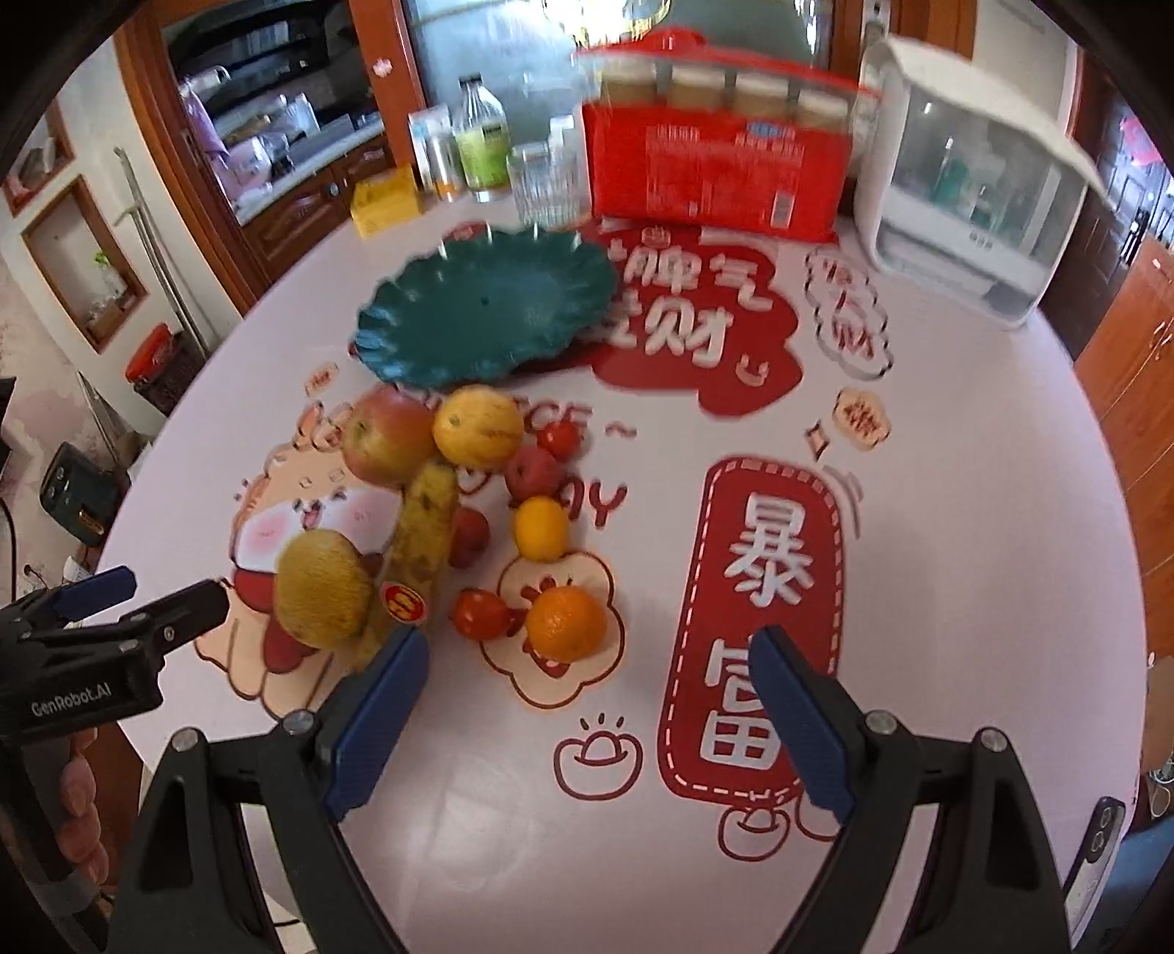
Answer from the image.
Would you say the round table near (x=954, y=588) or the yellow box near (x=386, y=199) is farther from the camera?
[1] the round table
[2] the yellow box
[2] the yellow box
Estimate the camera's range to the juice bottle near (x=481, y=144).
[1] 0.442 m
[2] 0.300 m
[1] 0.442 m
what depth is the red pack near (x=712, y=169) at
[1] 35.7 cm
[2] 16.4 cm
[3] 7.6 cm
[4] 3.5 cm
[1] 35.7 cm
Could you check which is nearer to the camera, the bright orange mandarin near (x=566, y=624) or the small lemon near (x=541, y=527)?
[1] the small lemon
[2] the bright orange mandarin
[2] the bright orange mandarin
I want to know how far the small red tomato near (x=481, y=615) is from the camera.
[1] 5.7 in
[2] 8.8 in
[2] 8.8 in
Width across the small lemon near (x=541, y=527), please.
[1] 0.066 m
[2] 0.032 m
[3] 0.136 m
[2] 0.032 m
